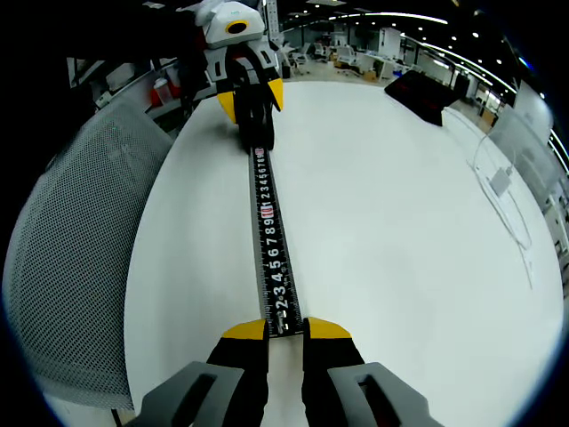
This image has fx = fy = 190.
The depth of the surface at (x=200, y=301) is 0.135 m.
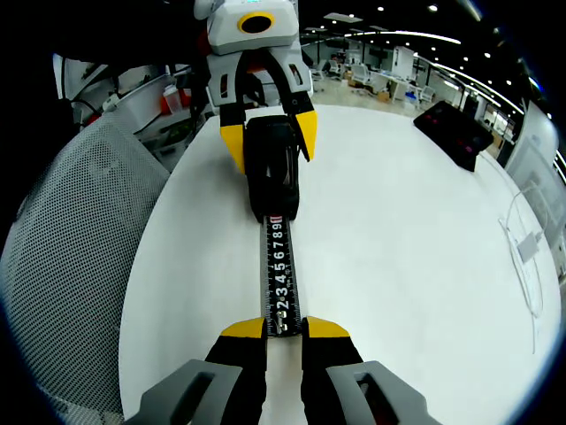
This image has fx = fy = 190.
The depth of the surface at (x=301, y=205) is 0.191 m.
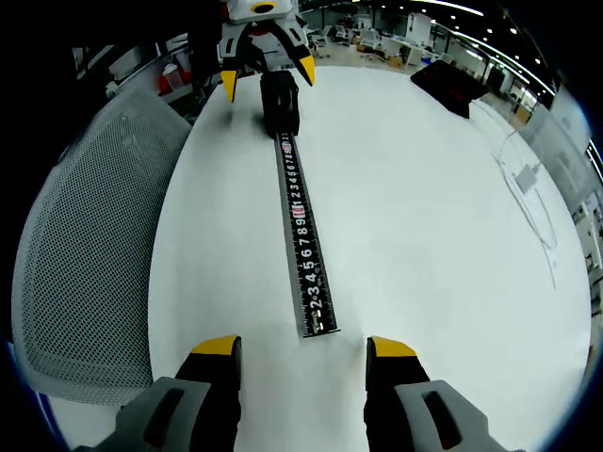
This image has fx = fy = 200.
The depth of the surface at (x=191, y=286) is 0.157 m.
